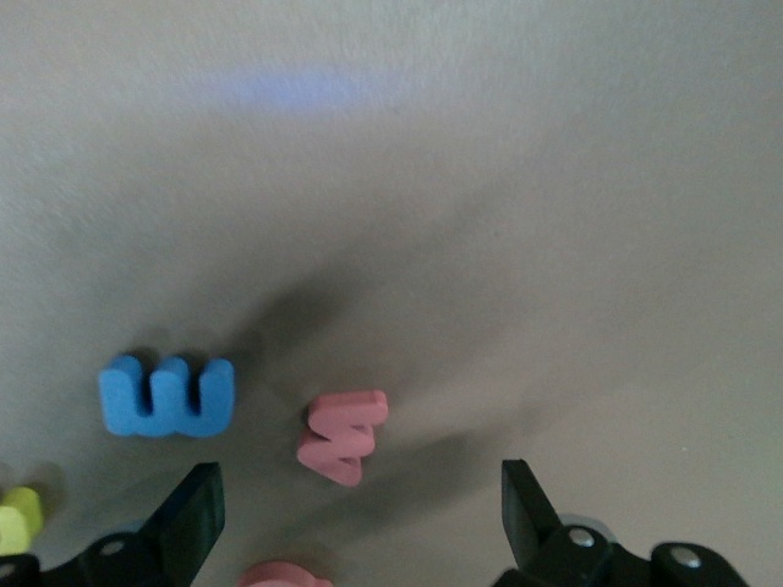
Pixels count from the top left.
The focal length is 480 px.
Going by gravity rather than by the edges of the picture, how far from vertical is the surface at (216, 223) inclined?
90 deg
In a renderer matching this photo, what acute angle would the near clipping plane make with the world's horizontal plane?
25 deg
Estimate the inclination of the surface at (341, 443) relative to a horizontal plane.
5 deg
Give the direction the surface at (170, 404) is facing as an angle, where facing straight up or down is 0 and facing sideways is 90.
1 deg
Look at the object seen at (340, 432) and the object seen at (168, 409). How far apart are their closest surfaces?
0.9 in
